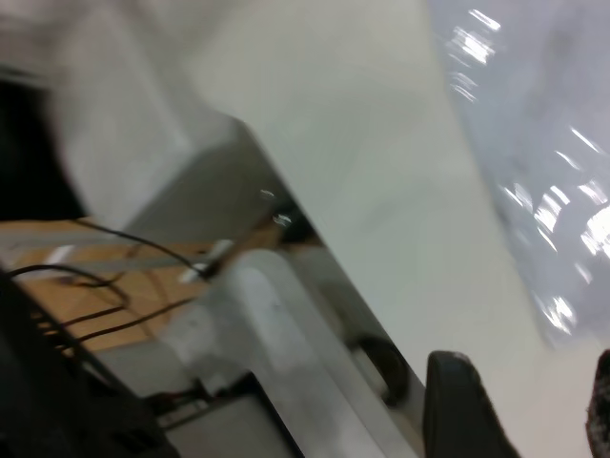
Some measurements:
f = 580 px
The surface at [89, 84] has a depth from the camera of 39.8 in.
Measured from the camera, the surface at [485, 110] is 16.1 in away.
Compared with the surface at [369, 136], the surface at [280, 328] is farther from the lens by 15.6 in.
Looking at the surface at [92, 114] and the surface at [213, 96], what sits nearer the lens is the surface at [213, 96].
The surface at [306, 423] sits 32.8 in from the camera.
